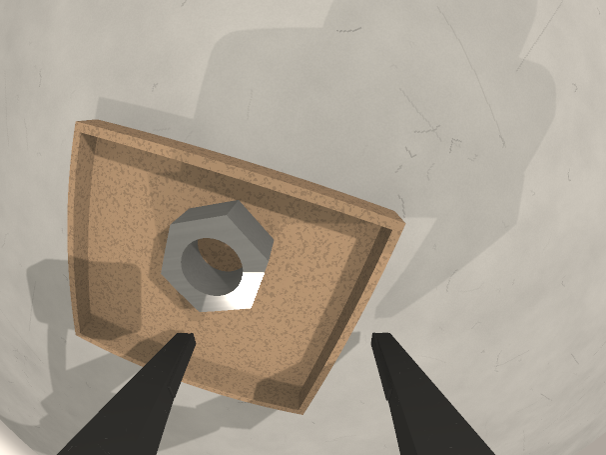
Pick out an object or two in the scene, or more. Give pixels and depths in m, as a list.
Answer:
- nut [207, 278]: 0.123 m
- tray [292, 293]: 0.137 m

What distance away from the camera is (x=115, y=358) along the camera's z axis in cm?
16.2

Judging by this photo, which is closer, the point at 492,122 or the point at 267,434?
the point at 492,122

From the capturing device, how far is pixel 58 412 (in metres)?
0.202

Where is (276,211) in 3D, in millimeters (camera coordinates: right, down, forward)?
(-11, -6, 123)

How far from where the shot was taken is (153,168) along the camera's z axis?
117 mm

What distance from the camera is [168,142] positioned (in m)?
0.108

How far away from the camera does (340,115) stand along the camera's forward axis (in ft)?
0.370

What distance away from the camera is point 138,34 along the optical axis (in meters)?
0.100

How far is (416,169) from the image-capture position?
120 mm

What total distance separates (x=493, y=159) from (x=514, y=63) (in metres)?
0.047

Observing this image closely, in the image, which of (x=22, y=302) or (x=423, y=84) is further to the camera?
(x=22, y=302)

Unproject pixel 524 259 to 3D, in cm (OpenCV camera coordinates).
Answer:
(11.9, 1.7, 13.4)

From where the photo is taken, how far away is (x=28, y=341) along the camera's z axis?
16.6 cm

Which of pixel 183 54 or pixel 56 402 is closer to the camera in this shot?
pixel 183 54

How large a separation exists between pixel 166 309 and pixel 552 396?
31.9cm

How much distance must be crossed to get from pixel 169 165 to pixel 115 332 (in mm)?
108

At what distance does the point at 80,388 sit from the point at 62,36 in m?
0.249
